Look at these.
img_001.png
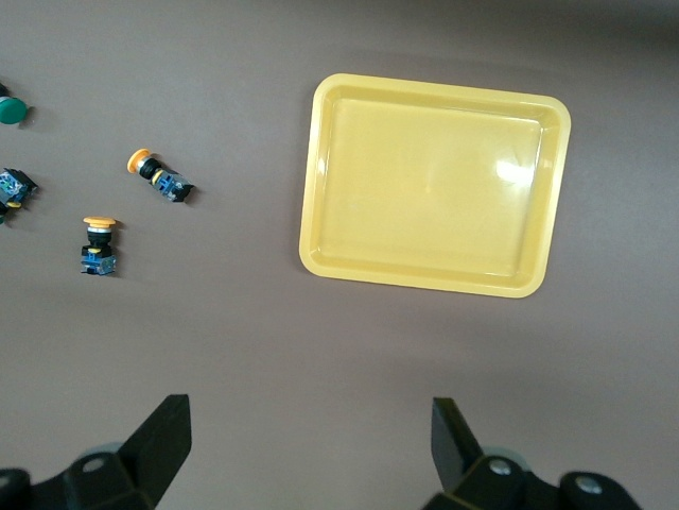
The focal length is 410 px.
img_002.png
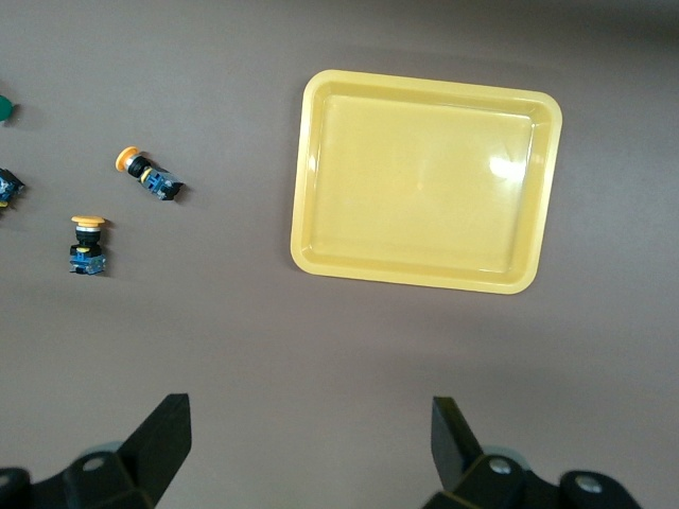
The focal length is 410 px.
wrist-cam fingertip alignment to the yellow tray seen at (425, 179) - right by 5 inches; up by 5 inches
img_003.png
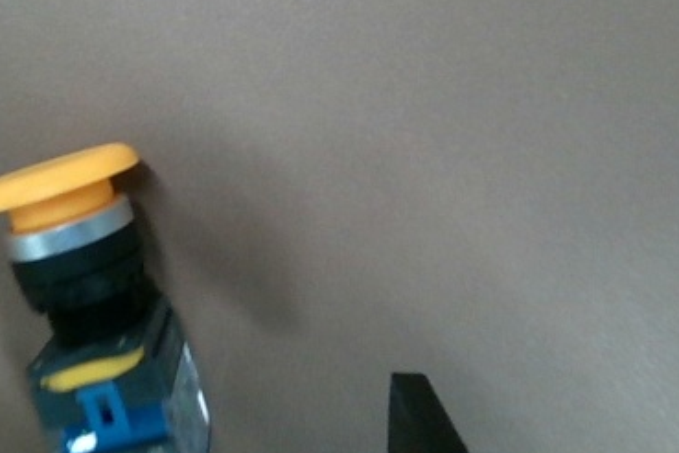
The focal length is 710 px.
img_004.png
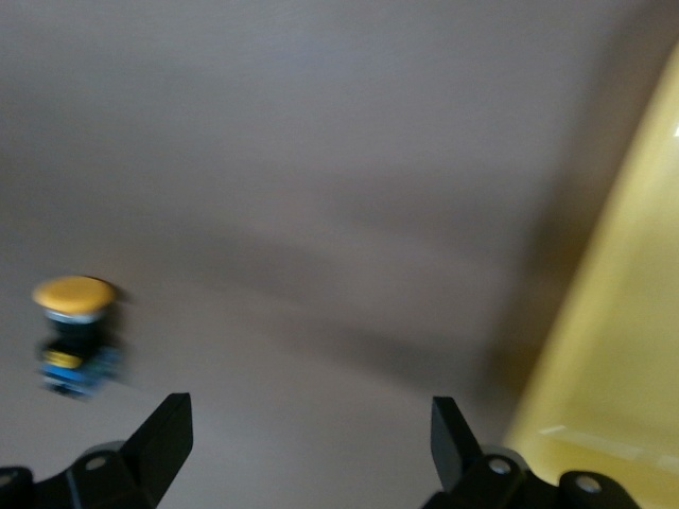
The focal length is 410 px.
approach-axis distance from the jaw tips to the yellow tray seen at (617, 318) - 2 inches
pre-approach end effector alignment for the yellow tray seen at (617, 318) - right by 6 inches; up by 1 inch
